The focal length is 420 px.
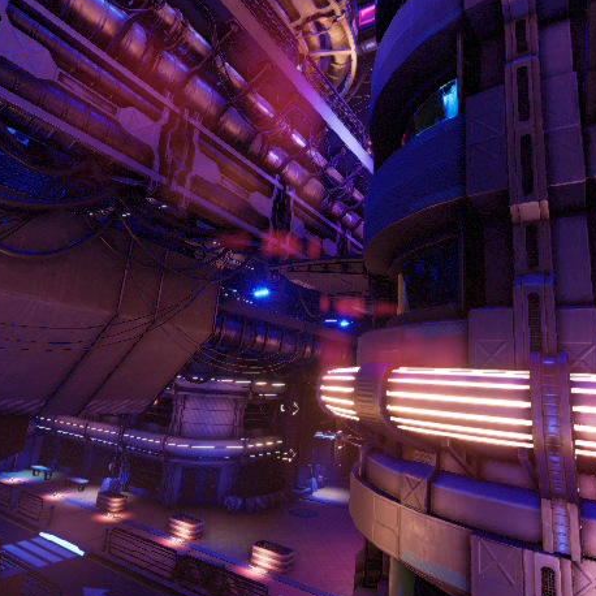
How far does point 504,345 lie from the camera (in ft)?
15.2

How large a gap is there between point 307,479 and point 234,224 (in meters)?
30.4

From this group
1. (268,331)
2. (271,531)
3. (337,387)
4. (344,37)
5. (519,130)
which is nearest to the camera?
(519,130)

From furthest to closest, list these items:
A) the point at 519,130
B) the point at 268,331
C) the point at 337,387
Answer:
the point at 268,331, the point at 337,387, the point at 519,130

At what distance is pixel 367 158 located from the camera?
17920 millimetres

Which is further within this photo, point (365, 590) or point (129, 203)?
point (129, 203)

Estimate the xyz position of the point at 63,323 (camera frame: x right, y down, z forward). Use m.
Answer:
(-6.98, 0.72, 12.90)

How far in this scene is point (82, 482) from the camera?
108 feet

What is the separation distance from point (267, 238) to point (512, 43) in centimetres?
1034

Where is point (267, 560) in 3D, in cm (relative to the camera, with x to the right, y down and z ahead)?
(-147, 1316, 2174)

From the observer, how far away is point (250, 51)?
477 inches

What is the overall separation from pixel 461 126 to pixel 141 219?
8.74 meters

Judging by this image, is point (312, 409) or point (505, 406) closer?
point (505, 406)

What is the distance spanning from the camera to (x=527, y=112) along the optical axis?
16.4ft

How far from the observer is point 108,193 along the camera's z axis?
1060 centimetres

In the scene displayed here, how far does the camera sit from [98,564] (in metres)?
21.7

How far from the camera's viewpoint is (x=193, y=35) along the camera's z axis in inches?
437

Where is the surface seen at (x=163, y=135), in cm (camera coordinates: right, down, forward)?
(-384, -468, 1200)

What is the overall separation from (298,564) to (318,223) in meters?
17.7

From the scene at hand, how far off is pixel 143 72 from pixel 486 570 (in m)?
12.9

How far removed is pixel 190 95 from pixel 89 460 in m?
34.5

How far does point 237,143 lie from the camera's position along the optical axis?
14320 millimetres

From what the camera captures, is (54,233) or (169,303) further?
(169,303)
